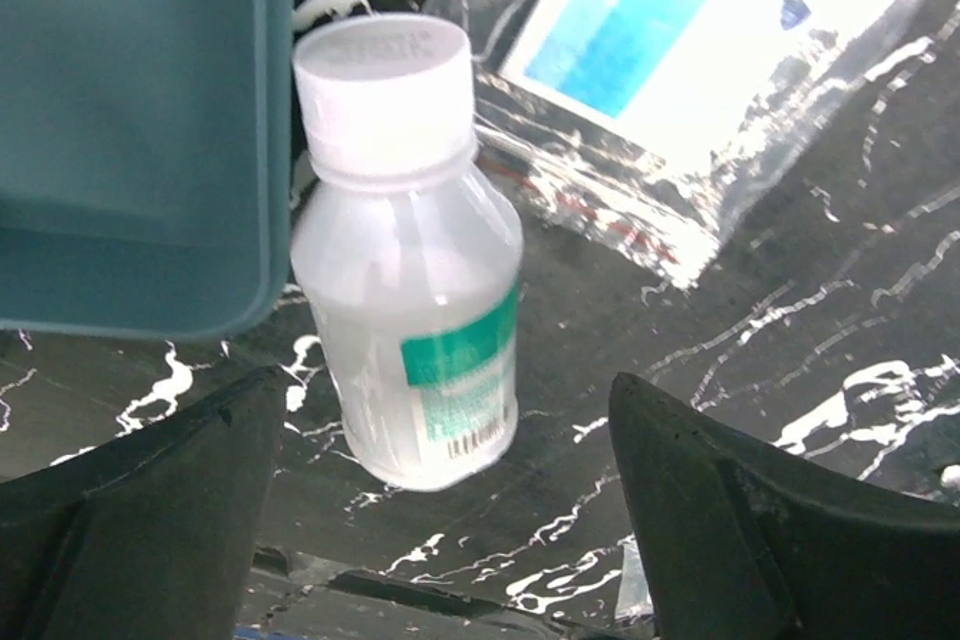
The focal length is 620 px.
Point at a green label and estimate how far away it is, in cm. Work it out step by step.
Pixel: (441, 356)
Edge pixels: (406, 373), (515, 316)
Size in the image = √((515 − 406)² + (373 − 316)²) = 123 px
Actual size ≈ 2.5 cm
Distance = focal length × actual size / size in the image = 620 × 2.5 / 123 = 12.6 cm
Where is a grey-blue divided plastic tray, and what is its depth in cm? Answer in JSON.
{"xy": [73, 83], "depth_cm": 12.0}
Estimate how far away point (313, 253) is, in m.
0.113
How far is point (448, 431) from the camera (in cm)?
13.5
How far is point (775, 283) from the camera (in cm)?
17.3
